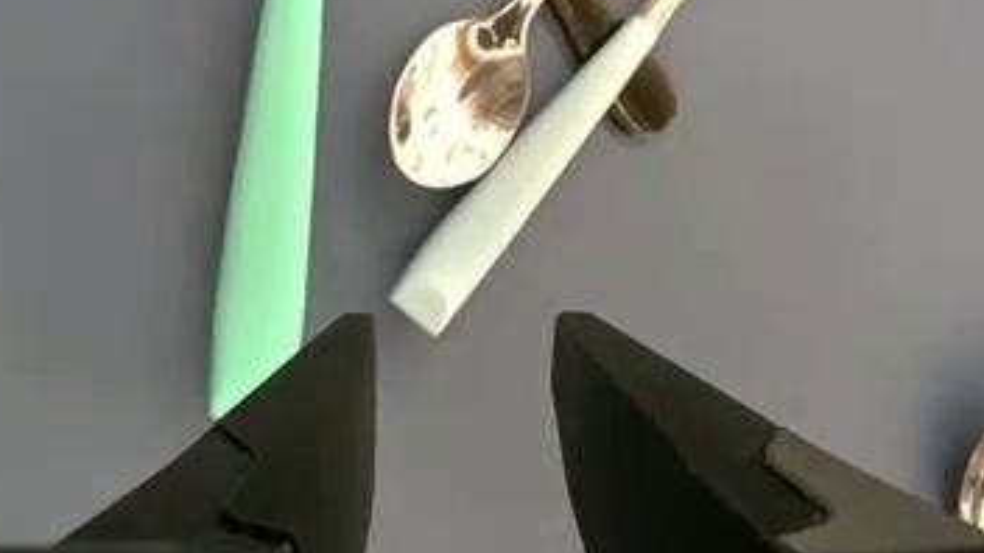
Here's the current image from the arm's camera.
**If the image were wrongly displayed as its mirror image, which way would one look from the teal-handled spoon at (272,129) to find the metal spoon at (476,87), left or right?**
Left.

**If the teal-handled spoon at (272,129) stays put and the metal spoon at (476,87) is nudged so they separate, which way is the metal spoon at (476,87) nudged, left or right, as the camera sees it?**
Right.

